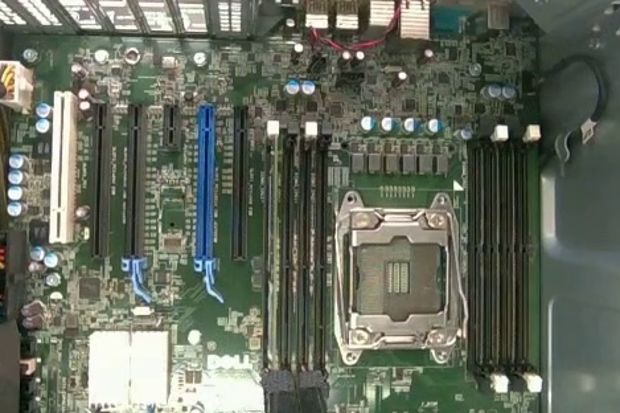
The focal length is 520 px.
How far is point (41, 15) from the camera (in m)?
0.29
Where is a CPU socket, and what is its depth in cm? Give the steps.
Location: (398, 294)
Opposite edges: (398, 209), (400, 349)
Span in pixels = sqrt((400 - 398)^2 + (349 - 209)^2) = 140 px
True span ≈ 8.4 cm
Distance from the camera = focal length * true span / span in pixels = 520 * 8.4 / 140 = 31.2 cm
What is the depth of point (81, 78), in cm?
31.1
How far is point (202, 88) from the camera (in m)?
0.32
